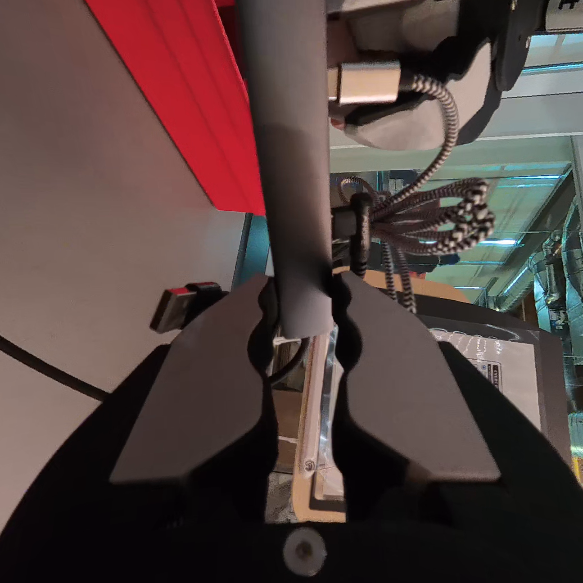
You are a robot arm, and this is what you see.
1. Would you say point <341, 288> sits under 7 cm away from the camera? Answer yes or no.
No.
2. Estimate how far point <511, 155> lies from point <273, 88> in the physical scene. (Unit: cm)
393.9
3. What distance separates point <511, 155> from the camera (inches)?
128.0
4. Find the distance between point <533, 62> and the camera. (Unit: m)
2.858
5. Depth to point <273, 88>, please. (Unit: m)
0.094
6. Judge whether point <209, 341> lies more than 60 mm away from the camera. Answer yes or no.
Yes.
